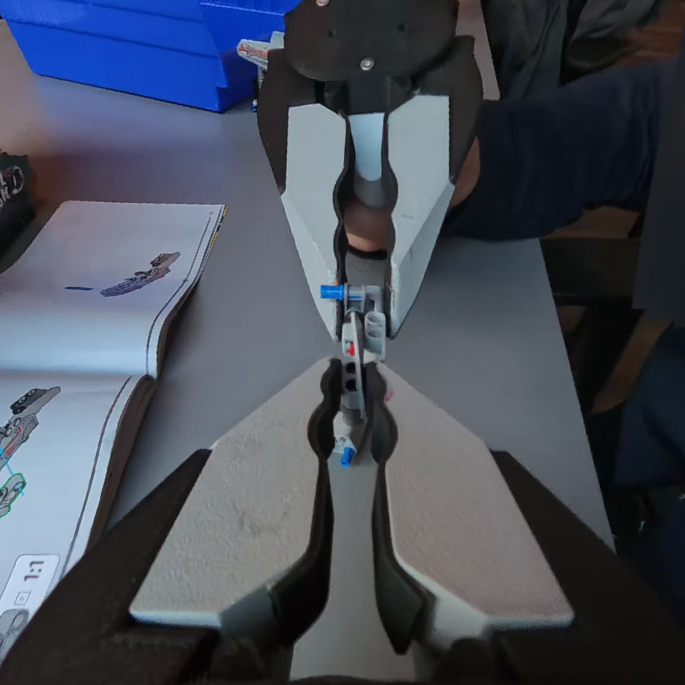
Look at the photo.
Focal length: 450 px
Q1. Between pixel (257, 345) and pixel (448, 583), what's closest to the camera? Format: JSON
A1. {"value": "pixel (448, 583)"}

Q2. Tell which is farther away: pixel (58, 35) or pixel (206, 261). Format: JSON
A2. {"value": "pixel (58, 35)"}

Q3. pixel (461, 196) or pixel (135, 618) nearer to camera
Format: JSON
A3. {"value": "pixel (135, 618)"}

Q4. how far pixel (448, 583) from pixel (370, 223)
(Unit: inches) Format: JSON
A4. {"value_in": 8.6}

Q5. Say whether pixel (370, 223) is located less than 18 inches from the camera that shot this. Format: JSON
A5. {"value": true}

